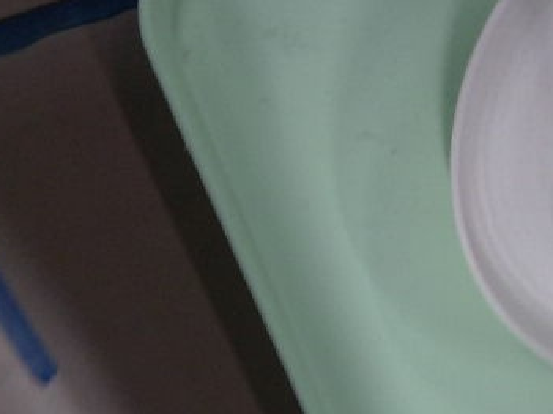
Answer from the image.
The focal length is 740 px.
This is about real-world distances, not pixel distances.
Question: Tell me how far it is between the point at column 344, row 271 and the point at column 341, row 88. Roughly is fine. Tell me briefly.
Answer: Best guess: 61 millimetres.

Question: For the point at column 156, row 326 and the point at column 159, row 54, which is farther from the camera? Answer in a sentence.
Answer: The point at column 156, row 326 is deeper.

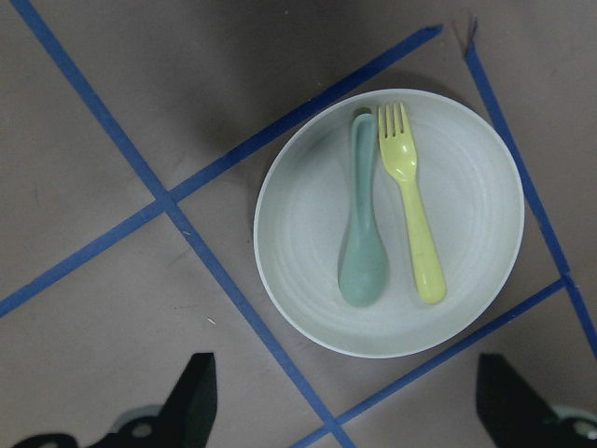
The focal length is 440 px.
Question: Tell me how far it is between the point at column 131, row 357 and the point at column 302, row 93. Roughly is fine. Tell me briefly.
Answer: Best guess: 256 millimetres.

